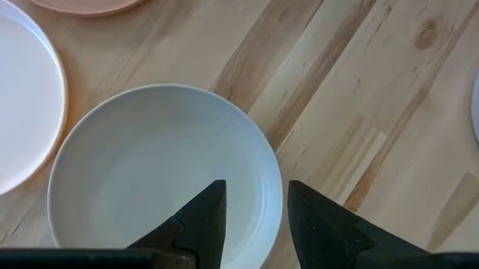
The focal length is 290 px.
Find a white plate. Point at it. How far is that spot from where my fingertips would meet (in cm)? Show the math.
Where the fingertips would meet: at (261, 194), depth ≈ 11.0 cm
White plate: at (140, 167), depth ≈ 27.3 cm
Ahead = object depth − fingertip depth = 27.3 − 11.0 = 16.3 cm
Right of the fingertips ≈ -9.9 cm
Down from the fingertips ≈ 0.3 cm
Distance = √(ahead² + right² + down²) = √(16.3² + (-9.9)² + 0.3²) = 19.1 cm
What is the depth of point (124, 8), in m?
0.260
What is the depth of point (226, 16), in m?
0.278
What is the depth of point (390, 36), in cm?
29.3
